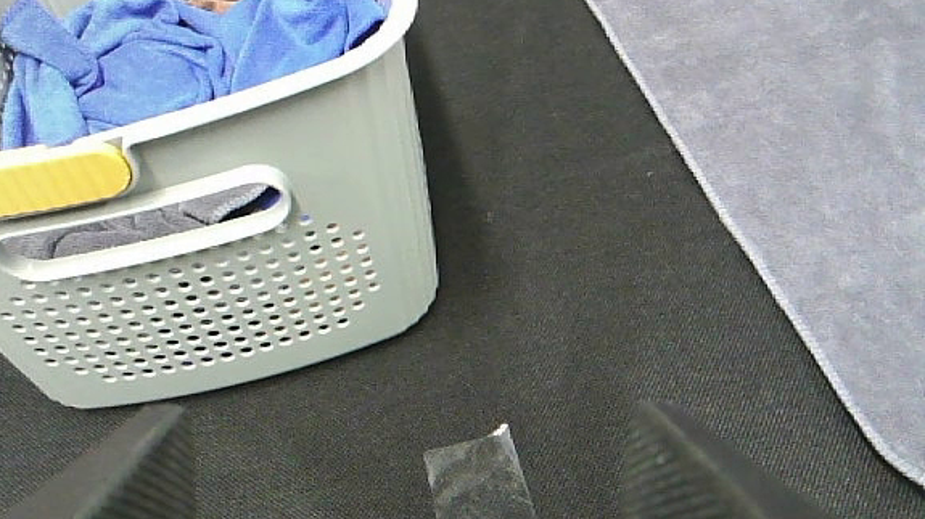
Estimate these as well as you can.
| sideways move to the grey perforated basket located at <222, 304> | left 8.4 cm |
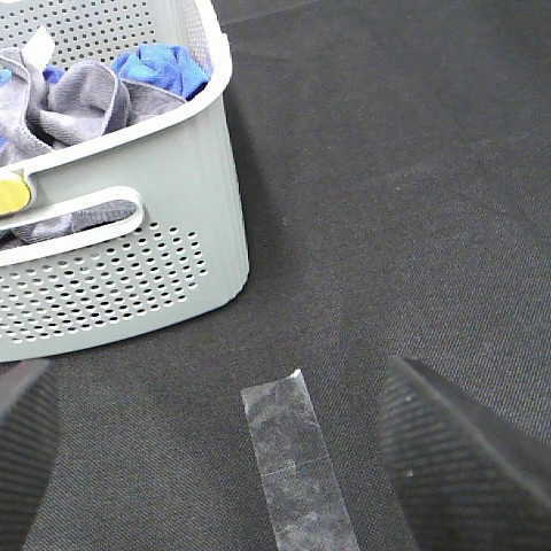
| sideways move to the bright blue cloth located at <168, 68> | left 3.9 cm |
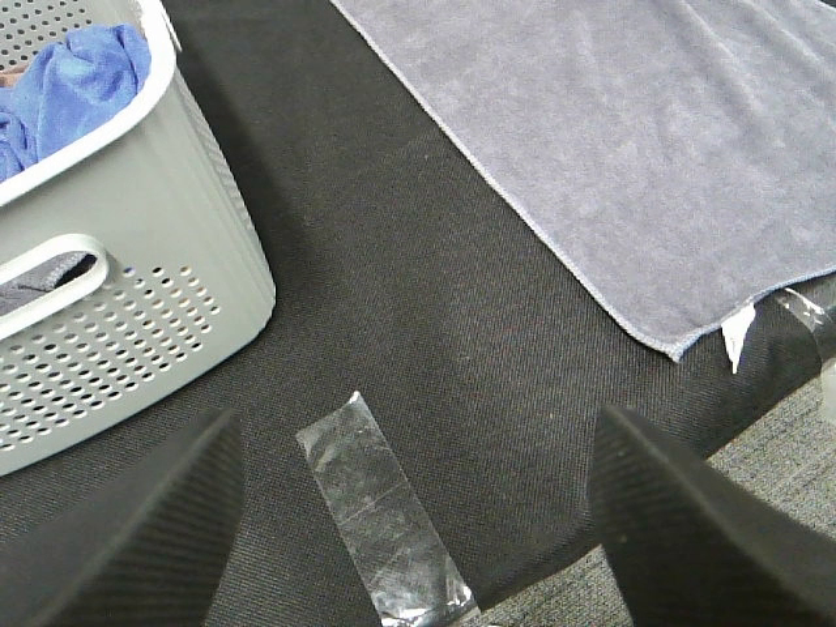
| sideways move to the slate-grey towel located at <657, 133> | right 17.8 cm |
